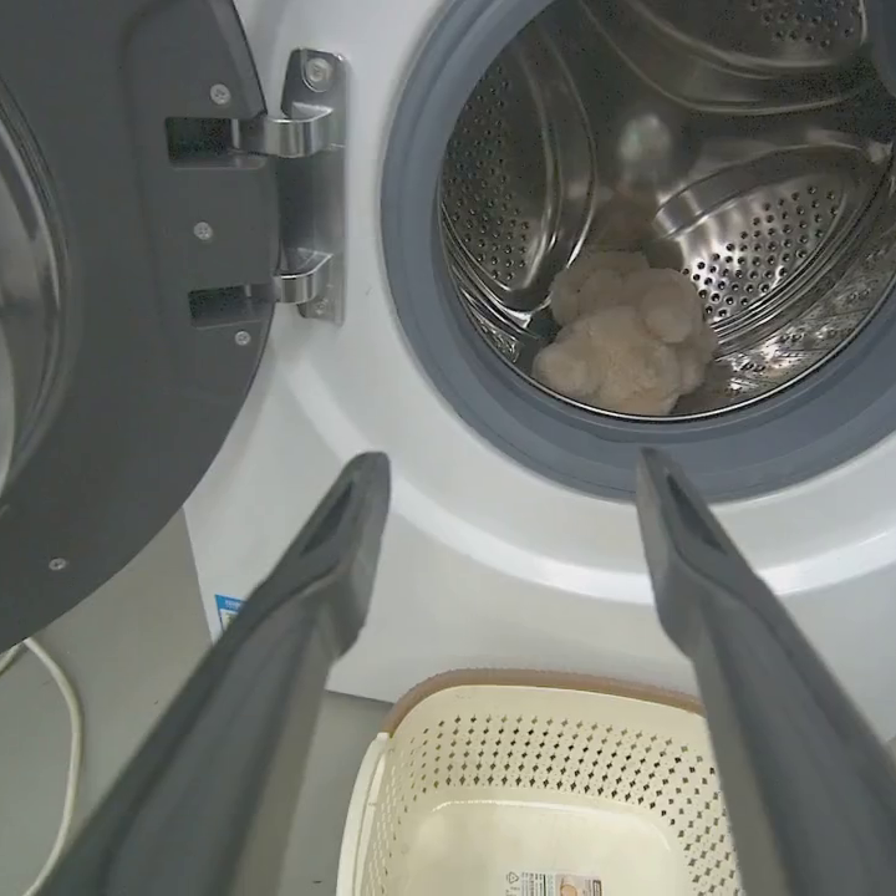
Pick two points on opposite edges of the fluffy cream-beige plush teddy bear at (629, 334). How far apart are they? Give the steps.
True size ≈ 18.7 cm
Edge pixels: (550, 308), (709, 361)
Size in pixels = √((709 − 550)² + (361 − 308)²) = 168 px
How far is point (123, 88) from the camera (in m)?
0.22
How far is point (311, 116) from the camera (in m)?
0.30
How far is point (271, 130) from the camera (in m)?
0.28
